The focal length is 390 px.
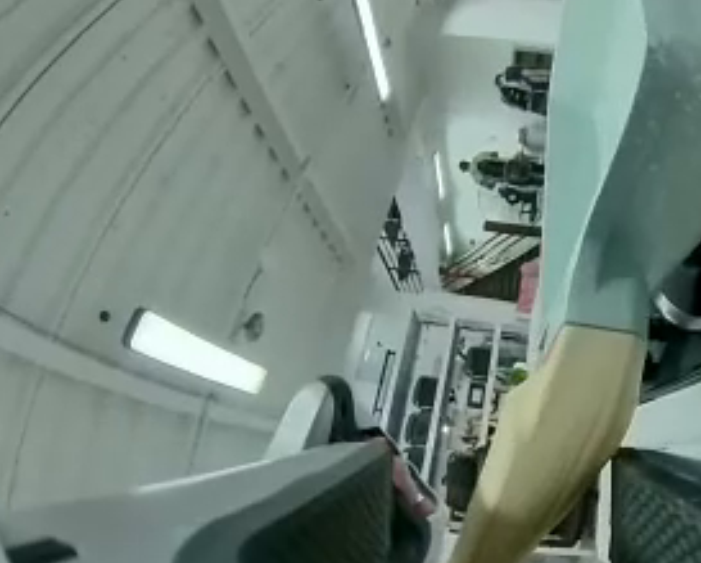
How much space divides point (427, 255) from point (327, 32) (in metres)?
2.866

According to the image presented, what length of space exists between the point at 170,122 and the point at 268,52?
1074 mm

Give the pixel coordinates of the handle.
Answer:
(512, 466)

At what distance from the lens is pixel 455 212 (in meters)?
4.865

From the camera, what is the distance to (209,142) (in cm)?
259.3

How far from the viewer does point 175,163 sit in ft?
7.862

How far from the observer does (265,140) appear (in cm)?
310.3

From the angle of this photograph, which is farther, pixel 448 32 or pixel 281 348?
pixel 448 32

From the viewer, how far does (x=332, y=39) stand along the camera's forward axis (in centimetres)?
357.0

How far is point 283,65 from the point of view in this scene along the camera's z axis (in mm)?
3076

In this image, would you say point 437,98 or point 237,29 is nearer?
point 237,29

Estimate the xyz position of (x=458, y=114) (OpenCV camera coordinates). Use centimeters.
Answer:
(131.4, -222.5, 476.0)

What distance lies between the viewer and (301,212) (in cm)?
375.8

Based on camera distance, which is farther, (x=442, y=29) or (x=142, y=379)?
(x=442, y=29)

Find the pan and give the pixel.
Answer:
(666, 109)

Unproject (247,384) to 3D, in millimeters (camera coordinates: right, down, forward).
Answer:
(-711, 684, 2734)

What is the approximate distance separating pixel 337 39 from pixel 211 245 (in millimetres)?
2408

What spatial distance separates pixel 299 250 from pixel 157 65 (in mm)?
2066

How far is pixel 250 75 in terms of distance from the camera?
8.308ft
